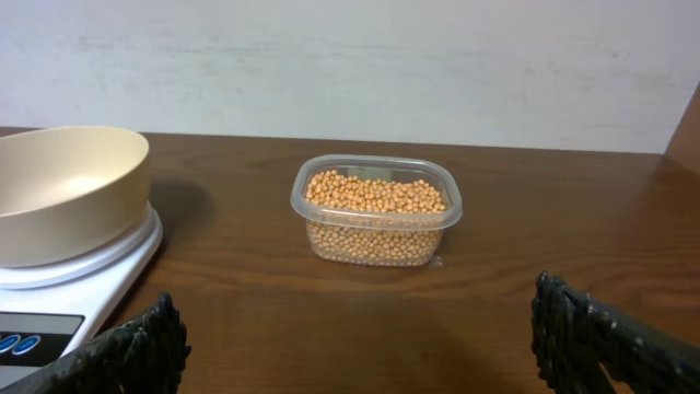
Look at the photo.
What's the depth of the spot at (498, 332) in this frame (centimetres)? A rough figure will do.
29cm from the camera.
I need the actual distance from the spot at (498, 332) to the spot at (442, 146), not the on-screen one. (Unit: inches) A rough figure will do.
Around 15in.
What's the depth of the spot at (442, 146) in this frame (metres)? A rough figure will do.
0.60m or so.
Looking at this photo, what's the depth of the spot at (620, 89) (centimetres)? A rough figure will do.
Estimated at 55cm.
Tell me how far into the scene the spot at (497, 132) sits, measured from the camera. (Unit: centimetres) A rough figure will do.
Maybe 59cm.
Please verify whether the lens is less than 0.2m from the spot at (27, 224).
no
